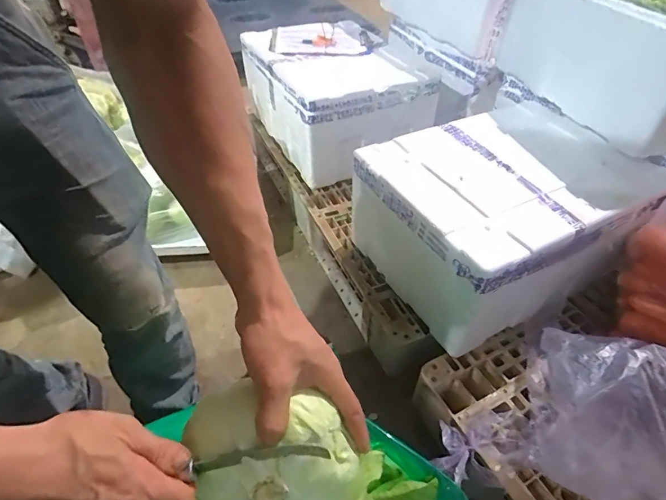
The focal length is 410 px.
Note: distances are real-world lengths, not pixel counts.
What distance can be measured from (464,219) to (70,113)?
0.59 m

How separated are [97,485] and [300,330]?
0.596 ft

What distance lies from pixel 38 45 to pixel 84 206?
0.16m

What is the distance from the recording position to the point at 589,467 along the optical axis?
57.3cm

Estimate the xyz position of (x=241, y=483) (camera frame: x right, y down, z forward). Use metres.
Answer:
(-0.078, 0.201, 0.341)

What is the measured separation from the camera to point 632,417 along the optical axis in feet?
1.86

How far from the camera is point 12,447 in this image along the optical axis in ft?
0.90

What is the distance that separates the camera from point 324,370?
351 millimetres

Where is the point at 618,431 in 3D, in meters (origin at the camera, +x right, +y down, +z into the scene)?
(0.426, 0.271, 0.574)

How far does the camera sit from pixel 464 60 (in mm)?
1249

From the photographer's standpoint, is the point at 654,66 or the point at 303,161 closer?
the point at 654,66

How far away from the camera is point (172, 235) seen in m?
1.11

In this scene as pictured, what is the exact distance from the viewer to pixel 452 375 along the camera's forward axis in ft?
2.61

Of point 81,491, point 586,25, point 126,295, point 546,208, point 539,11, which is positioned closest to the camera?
point 81,491

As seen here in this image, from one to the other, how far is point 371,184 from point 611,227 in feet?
1.50

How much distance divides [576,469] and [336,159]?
892mm

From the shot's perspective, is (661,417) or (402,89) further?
(402,89)

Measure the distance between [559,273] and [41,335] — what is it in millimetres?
1217

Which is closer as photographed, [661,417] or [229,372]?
[661,417]

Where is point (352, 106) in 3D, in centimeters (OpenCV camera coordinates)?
(5.3, -37.3, 108.3)

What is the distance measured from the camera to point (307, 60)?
1.21 meters

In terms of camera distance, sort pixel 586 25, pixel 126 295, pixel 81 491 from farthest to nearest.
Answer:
pixel 586 25 > pixel 126 295 > pixel 81 491

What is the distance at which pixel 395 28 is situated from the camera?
1.49 m
